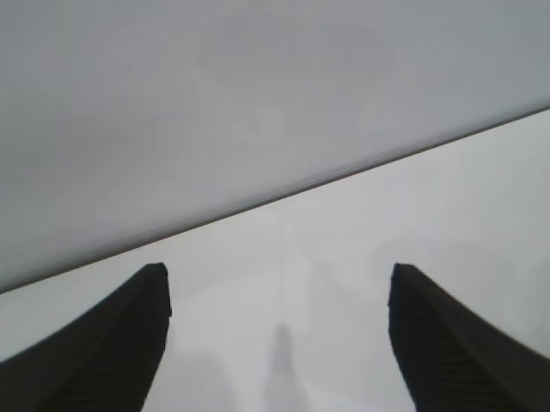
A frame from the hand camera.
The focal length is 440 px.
### From where this photo was taken, how far away is the spot at <468, 318>?
It's about 9 centimeters away.

### Does the camera see the spot at <61, 365> at a greater distance than the spot at <430, 318>?
no

### Check which of the spot at <450, 396> and the spot at <467, 299> is farther from the camera.
The spot at <467, 299>, I'd say.

### Next, the distance between the spot at <430, 318> and the spot at <61, 365>.
They're about 7 centimeters apart.

### Report the depth value at the spot at <436, 319>.
Close to 9 centimeters.

### depth of the spot at <400, 319>
It's roughly 11 centimeters from the lens.

### How far is the spot at <467, 299> located from the spot at <450, 396>?
Just about 26 centimeters.

